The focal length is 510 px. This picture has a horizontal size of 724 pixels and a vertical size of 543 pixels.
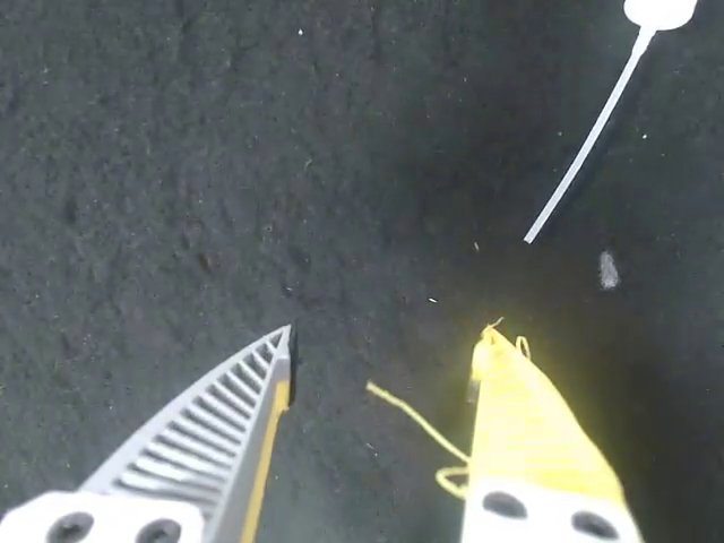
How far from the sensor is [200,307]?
231 millimetres

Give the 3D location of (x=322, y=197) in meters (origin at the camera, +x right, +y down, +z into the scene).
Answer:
(-0.017, -0.033, 0.225)

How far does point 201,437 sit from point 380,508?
5.53 inches

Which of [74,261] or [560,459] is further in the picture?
[74,261]

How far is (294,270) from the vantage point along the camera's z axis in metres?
0.225

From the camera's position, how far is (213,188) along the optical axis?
235 millimetres

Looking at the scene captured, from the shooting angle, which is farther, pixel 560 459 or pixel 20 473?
pixel 20 473

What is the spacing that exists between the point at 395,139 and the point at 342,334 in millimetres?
88

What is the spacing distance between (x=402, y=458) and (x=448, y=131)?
13.8 cm

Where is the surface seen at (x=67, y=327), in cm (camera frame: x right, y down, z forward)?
(-13.9, 2.6, 24.3)

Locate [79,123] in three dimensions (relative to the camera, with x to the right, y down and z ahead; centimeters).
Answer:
(-13.7, -7.2, 25.0)

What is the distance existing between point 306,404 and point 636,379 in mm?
132

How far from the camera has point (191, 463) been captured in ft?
0.282

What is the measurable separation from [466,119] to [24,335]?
0.756 feet

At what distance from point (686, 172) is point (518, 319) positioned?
0.087 meters

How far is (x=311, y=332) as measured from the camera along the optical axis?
22.1 cm

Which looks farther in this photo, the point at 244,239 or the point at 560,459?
the point at 244,239

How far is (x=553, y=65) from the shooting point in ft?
0.707

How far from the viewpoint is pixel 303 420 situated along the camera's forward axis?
8.61 inches

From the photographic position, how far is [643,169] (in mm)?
204

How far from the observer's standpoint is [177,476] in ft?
0.272
